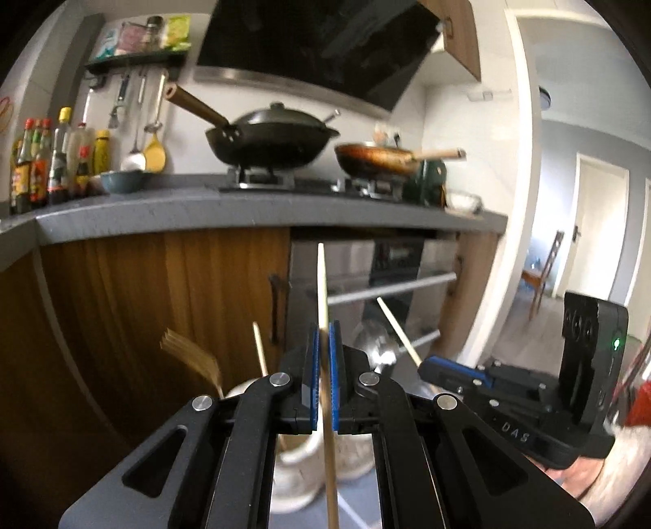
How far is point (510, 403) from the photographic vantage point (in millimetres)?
110

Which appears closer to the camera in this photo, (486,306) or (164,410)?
(164,410)

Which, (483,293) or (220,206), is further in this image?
(483,293)

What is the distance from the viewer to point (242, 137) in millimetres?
492

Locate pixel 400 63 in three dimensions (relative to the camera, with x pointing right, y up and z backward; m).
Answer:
(0.322, 0.885, -0.771)

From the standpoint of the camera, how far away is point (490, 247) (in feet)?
3.089

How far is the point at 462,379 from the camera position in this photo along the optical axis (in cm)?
15.0

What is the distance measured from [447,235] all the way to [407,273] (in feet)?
0.850

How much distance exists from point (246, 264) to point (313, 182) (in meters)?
0.704

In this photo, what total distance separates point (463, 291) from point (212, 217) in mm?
930

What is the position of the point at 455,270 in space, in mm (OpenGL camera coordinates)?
(456, -6, -800)

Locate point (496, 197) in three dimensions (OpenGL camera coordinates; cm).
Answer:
(80.8, 33.9, -95.4)

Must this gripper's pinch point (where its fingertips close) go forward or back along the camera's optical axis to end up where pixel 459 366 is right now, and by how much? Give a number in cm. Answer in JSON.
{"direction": "forward", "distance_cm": 3.5}

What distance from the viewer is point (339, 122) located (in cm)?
98.6

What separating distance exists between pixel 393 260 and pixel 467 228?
0.331m

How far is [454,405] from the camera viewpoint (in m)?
0.061

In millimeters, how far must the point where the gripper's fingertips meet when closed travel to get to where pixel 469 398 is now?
112

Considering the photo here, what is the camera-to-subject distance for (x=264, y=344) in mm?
481

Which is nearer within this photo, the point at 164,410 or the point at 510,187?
the point at 164,410

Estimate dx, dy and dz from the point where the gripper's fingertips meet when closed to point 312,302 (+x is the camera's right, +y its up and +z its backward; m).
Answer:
(-0.027, -0.033, -0.381)

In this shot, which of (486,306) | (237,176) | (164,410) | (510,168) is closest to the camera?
(164,410)

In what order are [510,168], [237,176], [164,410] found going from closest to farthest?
1. [164,410]
2. [237,176]
3. [510,168]

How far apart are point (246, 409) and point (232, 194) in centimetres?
35.1

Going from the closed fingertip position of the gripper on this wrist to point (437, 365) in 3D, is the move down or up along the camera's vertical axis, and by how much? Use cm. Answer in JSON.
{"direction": "down", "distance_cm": 3.9}

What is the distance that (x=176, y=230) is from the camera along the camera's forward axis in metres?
0.327

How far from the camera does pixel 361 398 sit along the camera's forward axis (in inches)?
2.79

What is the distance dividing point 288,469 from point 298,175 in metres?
1.012
